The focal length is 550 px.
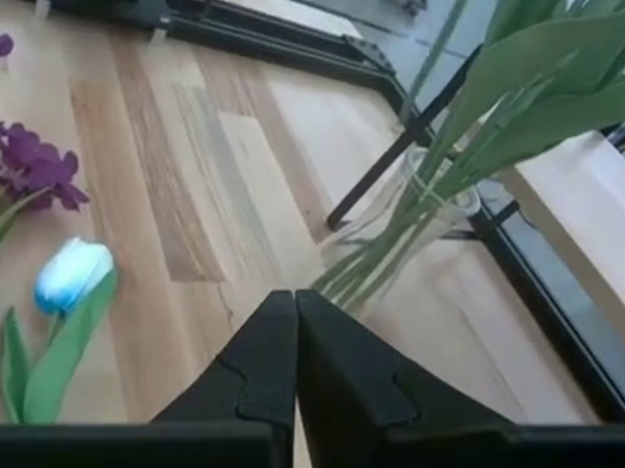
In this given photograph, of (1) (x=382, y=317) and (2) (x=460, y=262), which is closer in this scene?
(1) (x=382, y=317)

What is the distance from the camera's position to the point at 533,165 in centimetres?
36.4

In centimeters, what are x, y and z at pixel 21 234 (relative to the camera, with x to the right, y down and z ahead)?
(-16.6, 0.0, 29.7)

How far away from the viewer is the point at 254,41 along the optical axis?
0.576 metres

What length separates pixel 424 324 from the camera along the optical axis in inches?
17.64

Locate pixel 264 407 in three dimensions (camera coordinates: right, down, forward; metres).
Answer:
(-0.006, 0.019, 0.062)

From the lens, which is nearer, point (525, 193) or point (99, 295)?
point (99, 295)

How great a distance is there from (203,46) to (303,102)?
4.67 inches

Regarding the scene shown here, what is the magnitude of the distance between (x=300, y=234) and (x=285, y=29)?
1.024 ft

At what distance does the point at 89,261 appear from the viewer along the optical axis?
27.5 centimetres

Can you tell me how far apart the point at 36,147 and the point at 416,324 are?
301 millimetres

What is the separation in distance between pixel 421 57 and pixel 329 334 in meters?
3.755

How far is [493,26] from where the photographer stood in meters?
0.209

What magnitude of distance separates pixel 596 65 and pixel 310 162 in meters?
0.338

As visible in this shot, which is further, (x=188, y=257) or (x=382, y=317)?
(x=382, y=317)

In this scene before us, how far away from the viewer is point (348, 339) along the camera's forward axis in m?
0.083

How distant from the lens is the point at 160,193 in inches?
15.02

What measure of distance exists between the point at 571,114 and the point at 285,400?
181 millimetres

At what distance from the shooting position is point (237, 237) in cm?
39.4

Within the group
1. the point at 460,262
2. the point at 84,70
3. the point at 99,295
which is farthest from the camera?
the point at 460,262

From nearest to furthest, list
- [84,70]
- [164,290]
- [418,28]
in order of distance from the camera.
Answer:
[164,290], [84,70], [418,28]

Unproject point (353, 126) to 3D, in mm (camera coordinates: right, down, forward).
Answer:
(42, -115, 601)

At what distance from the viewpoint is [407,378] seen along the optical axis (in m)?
0.072
